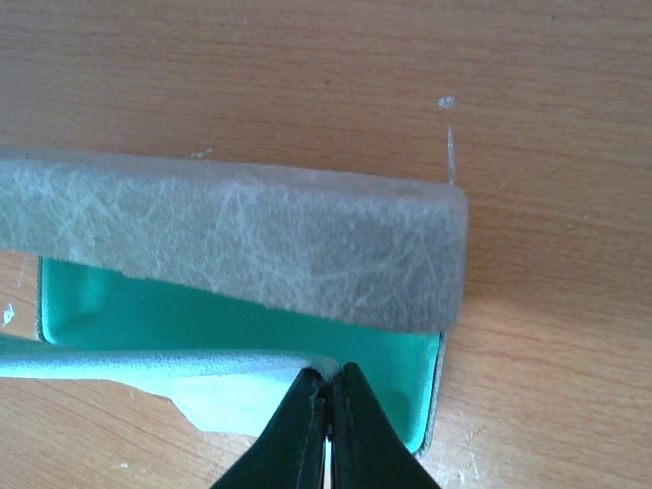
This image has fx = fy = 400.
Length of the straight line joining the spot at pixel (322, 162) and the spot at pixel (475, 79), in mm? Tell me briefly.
Between the spot at pixel (322, 162) and the spot at pixel (475, 79), the distance is 54 millimetres.
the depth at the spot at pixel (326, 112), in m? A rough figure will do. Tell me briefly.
The spot at pixel (326, 112) lies at roughly 0.13 metres from the camera.
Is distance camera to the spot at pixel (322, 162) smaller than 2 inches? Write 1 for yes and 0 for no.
0
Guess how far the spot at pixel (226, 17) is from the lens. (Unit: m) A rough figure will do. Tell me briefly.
The camera is separated from the spot at pixel (226, 17) by 0.14 metres.
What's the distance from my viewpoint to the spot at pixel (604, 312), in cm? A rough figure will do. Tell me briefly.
Measured from the camera, the spot at pixel (604, 312) is 11 centimetres away.
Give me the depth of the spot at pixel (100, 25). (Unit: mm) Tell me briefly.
In this image, the depth of the spot at pixel (100, 25) is roughly 163 millimetres.
